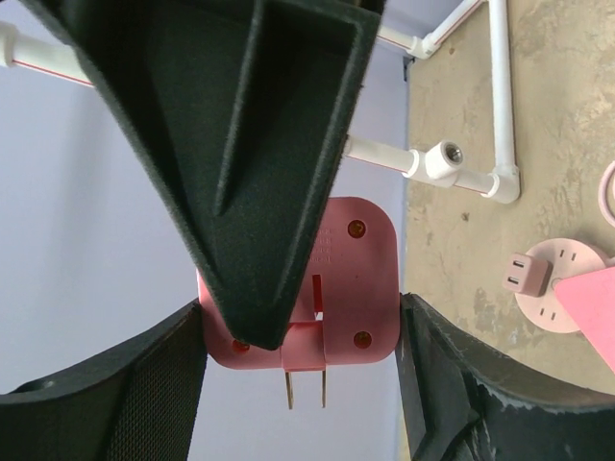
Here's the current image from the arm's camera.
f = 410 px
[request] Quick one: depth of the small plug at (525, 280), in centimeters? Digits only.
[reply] 41.8
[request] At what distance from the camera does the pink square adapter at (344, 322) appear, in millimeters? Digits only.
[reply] 130
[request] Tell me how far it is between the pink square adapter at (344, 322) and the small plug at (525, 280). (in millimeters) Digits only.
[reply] 346
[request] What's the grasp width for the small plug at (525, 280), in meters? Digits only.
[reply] 0.045
